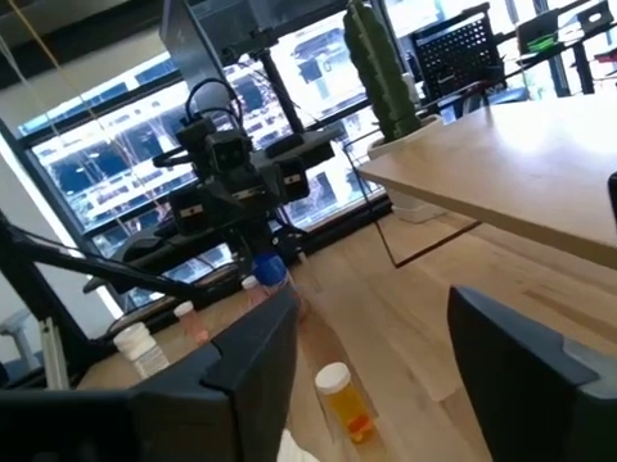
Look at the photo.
Query: As seen in the photo, which lies farther from the camera: point (253,94) or point (555,383)?
Result: point (253,94)
Query: Distance of point (531,108) from the lens?
Result: approx. 40.7 cm
Query: Looking at this photo, what's the depth of point (22,161)?
Result: approx. 285.0 cm
Query: Compared with point (535,336), is point (63,179) farther from the camera? Write 1 for yes and 0 for no.
Result: 1
Query: Please determine how far apart point (535,336) and point (22,161) are.
Result: approx. 339.9 cm
Query: Estimate the camera's range to point (490,321).
Result: approx. 8.1 cm
